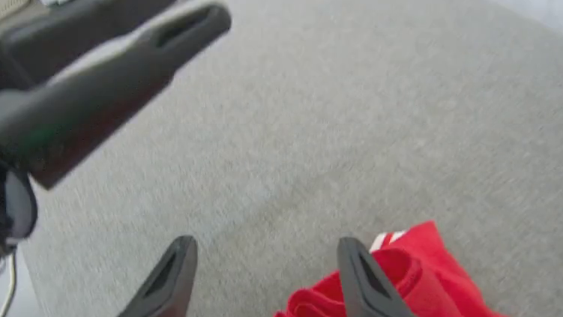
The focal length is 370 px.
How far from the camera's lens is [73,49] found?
0.16 meters

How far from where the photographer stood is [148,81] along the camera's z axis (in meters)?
0.13

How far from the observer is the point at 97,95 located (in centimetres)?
12.0

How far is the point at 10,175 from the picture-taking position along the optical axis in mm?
110

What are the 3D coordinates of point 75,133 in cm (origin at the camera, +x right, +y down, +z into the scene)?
(-6.7, -0.8, 11.9)

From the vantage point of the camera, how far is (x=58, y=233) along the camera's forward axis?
0.27m

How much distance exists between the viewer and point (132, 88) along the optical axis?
0.422 ft

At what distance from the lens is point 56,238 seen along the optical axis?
0.873ft

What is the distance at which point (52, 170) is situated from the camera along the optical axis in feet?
0.40

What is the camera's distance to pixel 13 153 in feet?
0.34

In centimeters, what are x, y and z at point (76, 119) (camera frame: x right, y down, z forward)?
(-6.5, -1.2, 11.6)
